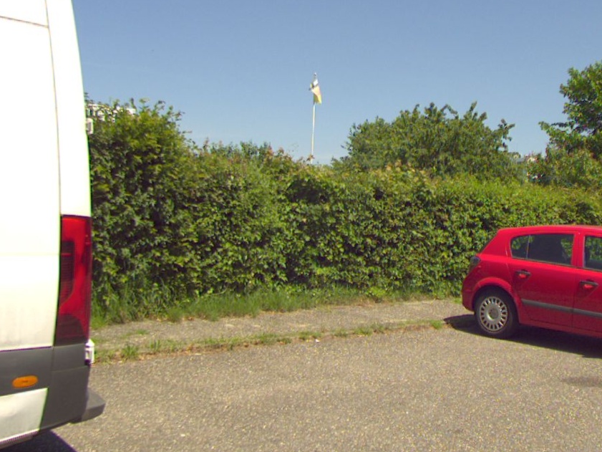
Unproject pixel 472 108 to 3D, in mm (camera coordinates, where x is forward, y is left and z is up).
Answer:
(30253, -7356, 4816)

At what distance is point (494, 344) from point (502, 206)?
505 centimetres

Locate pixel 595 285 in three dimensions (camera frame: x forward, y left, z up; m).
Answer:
(7.98, -3.37, -0.65)

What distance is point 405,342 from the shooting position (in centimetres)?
827

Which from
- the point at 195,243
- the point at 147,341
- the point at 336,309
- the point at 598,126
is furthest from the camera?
the point at 598,126

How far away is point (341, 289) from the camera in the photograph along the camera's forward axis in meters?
10.5

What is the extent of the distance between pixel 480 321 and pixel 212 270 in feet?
11.6

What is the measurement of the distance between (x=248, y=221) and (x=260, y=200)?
1.26 ft

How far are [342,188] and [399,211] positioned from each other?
133 cm

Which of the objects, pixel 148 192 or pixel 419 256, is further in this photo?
pixel 419 256

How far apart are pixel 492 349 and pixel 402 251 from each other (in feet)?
11.8

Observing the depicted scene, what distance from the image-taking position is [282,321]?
8.79m

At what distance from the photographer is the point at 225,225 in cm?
928

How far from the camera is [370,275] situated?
11110mm

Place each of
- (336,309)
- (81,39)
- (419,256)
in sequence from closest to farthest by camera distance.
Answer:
(81,39) < (336,309) < (419,256)

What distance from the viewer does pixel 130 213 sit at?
8.04 meters

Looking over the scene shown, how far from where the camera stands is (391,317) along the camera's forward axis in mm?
9462

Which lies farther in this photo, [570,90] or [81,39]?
[570,90]

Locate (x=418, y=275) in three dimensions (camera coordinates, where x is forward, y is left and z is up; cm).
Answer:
(1159, -194, -78)

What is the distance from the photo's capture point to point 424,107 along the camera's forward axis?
99.5 feet

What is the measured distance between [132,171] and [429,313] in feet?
14.8

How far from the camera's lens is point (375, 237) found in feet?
36.5

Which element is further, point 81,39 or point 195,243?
point 195,243
